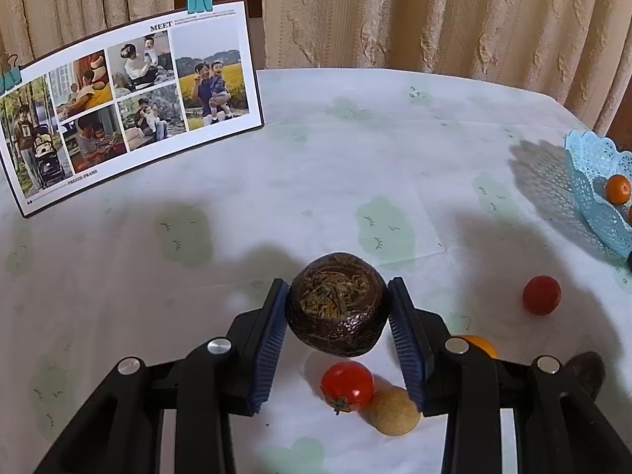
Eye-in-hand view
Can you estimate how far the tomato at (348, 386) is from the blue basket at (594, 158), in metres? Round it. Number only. 0.40
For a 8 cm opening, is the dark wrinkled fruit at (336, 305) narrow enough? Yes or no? yes
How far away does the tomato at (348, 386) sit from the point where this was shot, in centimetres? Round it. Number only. 13
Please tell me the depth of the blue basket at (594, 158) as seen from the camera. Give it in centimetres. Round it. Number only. 30
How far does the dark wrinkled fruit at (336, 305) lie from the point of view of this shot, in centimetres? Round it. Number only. 10
